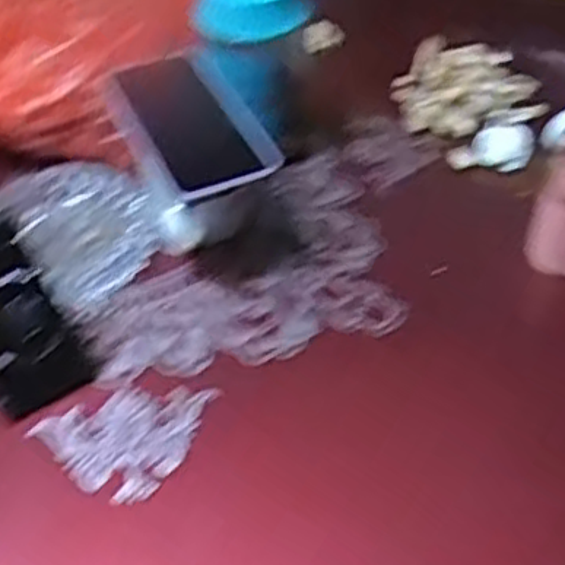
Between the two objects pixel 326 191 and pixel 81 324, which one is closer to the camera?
pixel 81 324

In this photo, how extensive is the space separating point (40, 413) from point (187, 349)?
0.10 meters

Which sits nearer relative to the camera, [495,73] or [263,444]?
[263,444]

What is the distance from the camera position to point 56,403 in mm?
580

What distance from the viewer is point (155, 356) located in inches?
23.56

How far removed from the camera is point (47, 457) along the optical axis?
551mm

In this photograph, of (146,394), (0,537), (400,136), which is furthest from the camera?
(400,136)

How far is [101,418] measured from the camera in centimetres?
57.1

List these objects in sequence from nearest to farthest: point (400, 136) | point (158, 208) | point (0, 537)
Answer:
point (0, 537) < point (158, 208) < point (400, 136)

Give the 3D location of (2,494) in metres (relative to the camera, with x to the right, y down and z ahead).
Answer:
(-0.168, 0.127, 0.534)

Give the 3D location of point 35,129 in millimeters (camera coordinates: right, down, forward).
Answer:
(-191, -118, 705)

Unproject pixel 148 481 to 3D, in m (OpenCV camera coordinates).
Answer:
(-0.081, 0.120, 0.534)

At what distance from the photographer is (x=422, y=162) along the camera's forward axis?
28.58 inches

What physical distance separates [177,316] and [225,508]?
13.9 centimetres

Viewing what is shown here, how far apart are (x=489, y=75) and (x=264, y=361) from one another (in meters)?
0.36

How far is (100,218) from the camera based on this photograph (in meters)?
0.68

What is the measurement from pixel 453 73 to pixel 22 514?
52.1cm

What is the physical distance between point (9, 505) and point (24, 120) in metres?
0.31

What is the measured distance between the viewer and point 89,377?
590 millimetres

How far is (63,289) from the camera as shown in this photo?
2.071 ft

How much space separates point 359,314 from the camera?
624mm

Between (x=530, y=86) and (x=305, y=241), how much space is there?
26.5 cm

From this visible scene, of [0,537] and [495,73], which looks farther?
[495,73]
